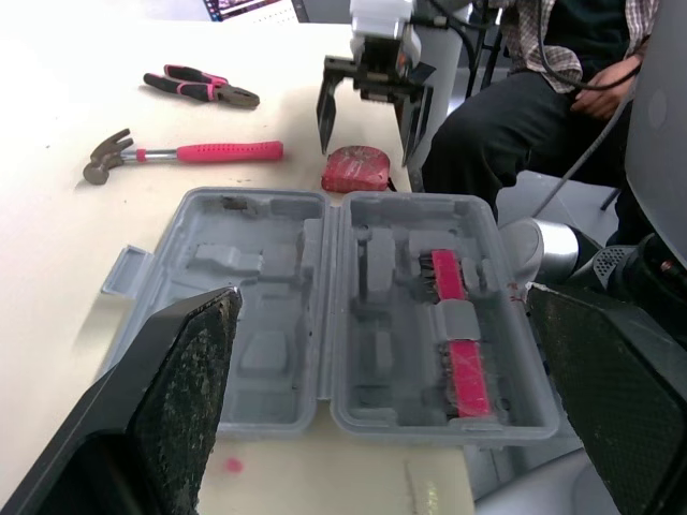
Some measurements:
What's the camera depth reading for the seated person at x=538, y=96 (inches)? The distance between the camera and the seated person at x=538, y=96 comes out to 35.4 inches.
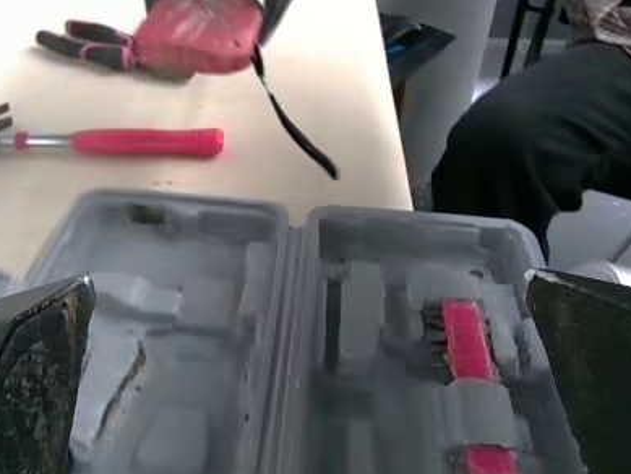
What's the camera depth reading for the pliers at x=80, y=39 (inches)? The distance between the camera and the pliers at x=80, y=39 comes out to 20.4 inches.
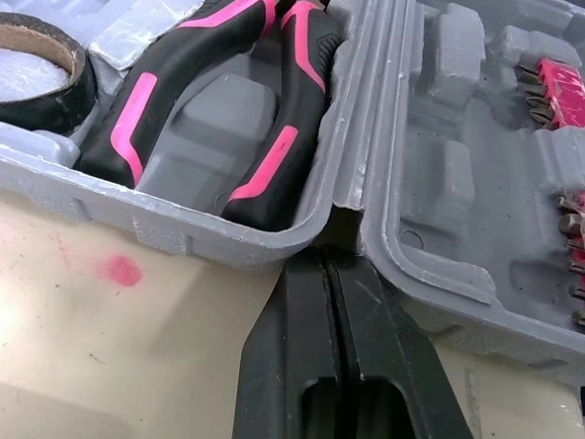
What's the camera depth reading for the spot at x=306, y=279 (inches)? The distance between the camera and the spot at x=306, y=279 comes out to 3.1 inches.
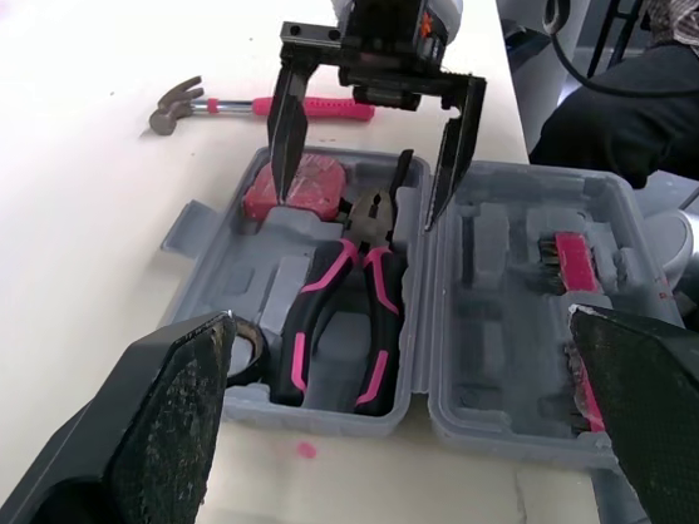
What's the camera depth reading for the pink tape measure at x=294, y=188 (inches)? The distance between the camera and the pink tape measure at x=294, y=188 comes out to 12.2 inches.
